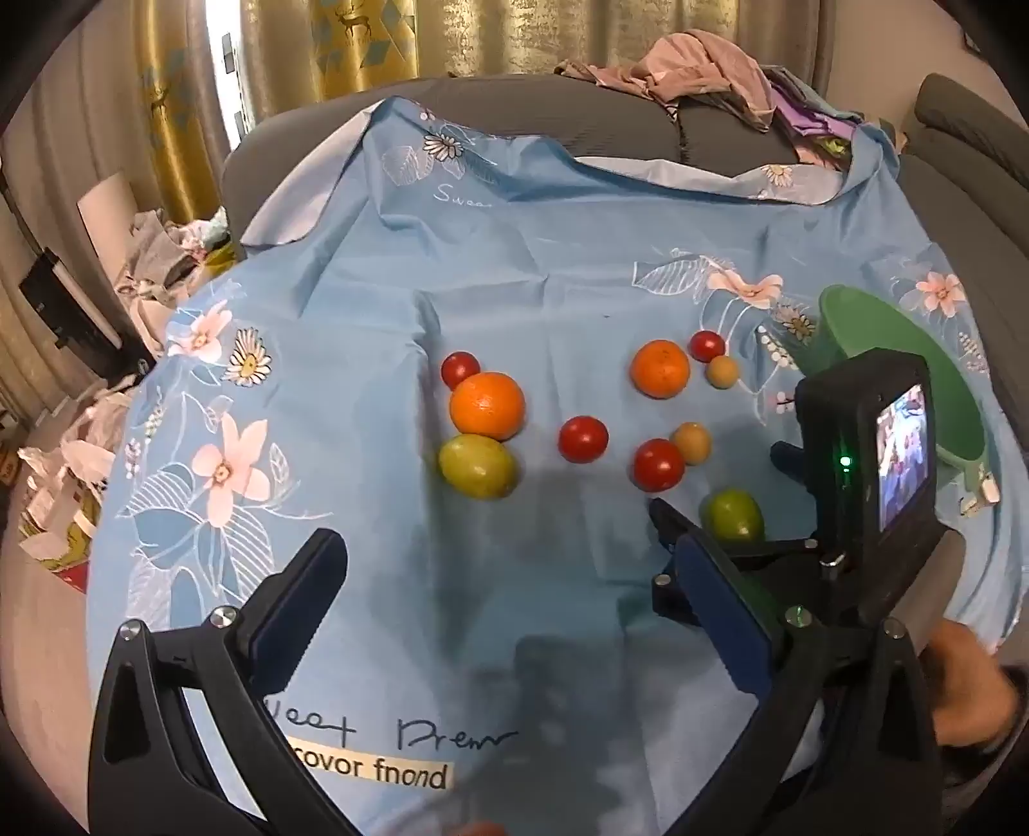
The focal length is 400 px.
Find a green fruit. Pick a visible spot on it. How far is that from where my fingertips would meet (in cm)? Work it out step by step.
Where the fingertips would meet: pixel (515, 523), depth ≈ 13.1 cm
Green fruit: pixel (476, 465), depth ≈ 20.6 cm
Forward = object depth - fingertip depth = 20.6 - 13.1 = 7.5 cm
Right of the fingertips ≈ -2.0 cm
Down from the fingertips ≈ -1.1 cm
Straight-line distance = √(forward² + right² + down²) = √(7.5² + (-2.0)² + (-1.1)²) = 7.8 cm
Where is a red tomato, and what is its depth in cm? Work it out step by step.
Position in the image: (584, 436)
Opposite edges: (557, 439), (608, 439)
Span in pixels = 608 - 557 = 51 px
Physical span ≈ 3.0 cm
Distance = focal length · physical span / span in pixels = 400 · 3.0 / 51 = 23.5 cm
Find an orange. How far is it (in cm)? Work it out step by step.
Position in the image: (487, 402)
Opposite edges: (450, 396), (524, 412)
Span in pixels = √((524 - 450)² + (412 - 396)²) = 76 px
Physical span ≈ 4.5 cm
Distance = focal length · physical span / span in pixels = 400 · 4.5 / 76 = 23.7 cm
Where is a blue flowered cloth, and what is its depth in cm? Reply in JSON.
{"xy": [491, 665], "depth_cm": 13.7}
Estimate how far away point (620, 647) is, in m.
0.140
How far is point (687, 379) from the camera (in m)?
0.256
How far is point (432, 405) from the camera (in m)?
0.251
